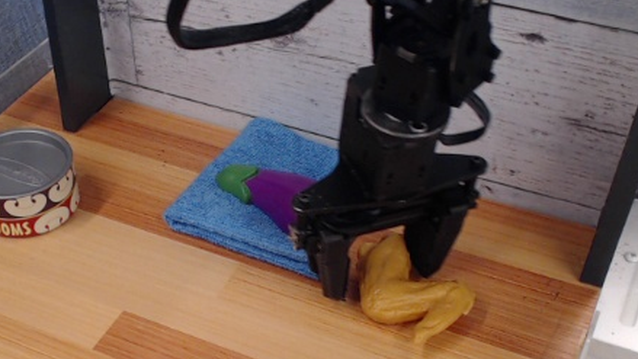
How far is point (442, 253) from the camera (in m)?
0.468
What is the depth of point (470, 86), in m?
0.384
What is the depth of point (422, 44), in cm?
37.2
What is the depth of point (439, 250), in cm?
46.5
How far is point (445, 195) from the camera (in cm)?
44.9
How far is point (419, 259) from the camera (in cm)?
48.6
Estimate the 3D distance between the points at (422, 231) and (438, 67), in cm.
12.5
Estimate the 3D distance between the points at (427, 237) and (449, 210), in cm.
2.7
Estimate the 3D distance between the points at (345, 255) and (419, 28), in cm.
11.5
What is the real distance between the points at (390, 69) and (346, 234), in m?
0.087
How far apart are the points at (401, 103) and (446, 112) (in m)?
0.024
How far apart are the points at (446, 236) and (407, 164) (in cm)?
6.2
